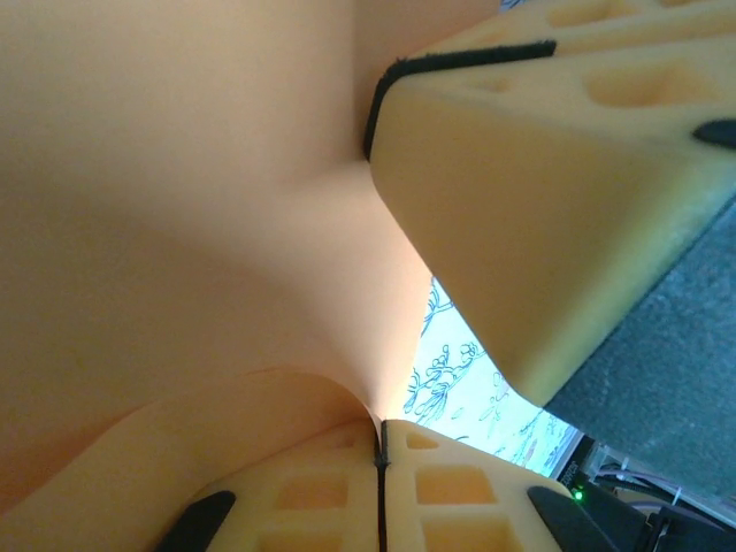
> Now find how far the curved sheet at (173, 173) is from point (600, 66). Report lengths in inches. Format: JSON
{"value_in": 1.8}
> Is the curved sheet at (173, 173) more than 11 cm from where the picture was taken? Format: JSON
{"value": false}
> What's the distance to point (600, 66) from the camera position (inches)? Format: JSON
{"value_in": 1.8}
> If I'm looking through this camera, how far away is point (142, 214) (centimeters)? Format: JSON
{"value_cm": 4.5}
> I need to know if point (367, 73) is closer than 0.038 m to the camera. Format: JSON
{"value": false}
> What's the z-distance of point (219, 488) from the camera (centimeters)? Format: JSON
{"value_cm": 6.4}
